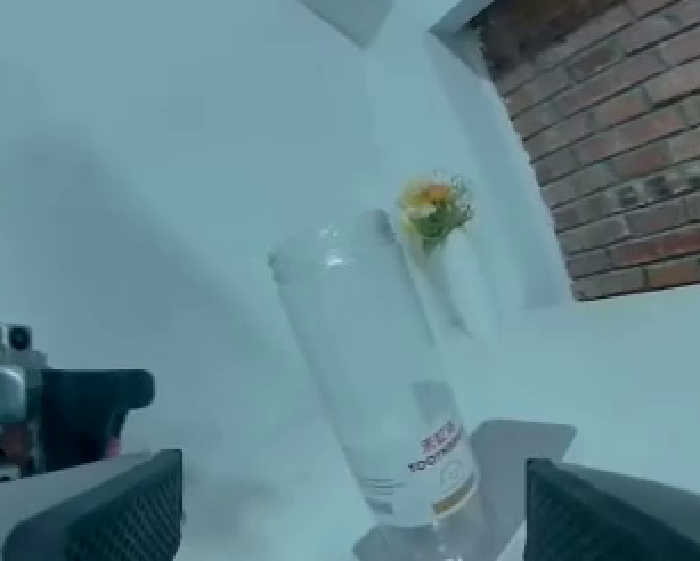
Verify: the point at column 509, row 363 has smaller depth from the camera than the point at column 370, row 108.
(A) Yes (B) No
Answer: A
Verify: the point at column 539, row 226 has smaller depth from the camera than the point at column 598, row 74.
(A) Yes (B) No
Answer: B
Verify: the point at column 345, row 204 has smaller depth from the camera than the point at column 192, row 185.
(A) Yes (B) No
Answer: B
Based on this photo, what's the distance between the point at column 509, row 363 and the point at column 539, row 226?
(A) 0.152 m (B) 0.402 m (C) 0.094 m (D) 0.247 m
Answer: B
